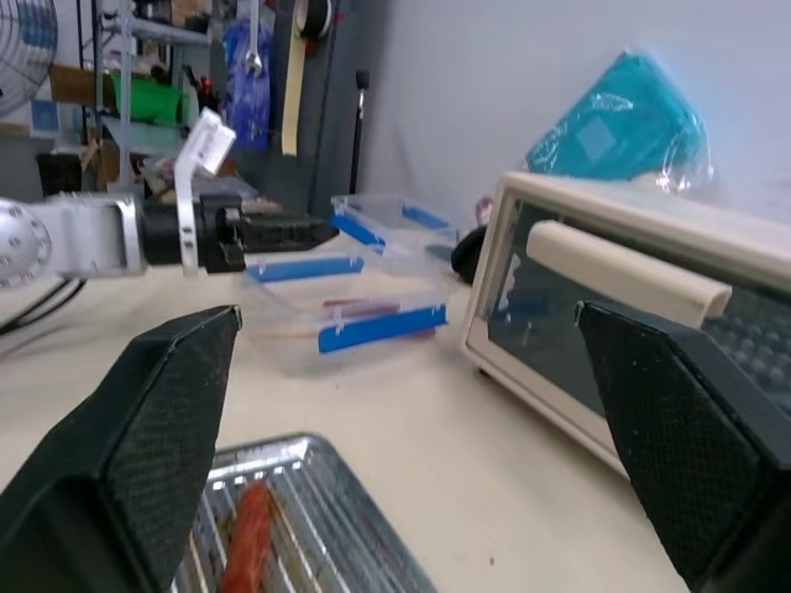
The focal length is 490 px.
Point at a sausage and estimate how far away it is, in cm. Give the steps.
Pixel: (249, 550)
Edges: (233, 535), (269, 543)
Size in the image = sqrt((269 - 233)**2 + (543 - 535)**2) = 37 px
Physical size ~ 1.8 cm
Distance from the camera = focal length * physical size / size in the image = 490 * 1.8 / 37 = 23.8 cm
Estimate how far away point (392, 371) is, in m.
0.475
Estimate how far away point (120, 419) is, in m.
0.060
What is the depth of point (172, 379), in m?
0.070
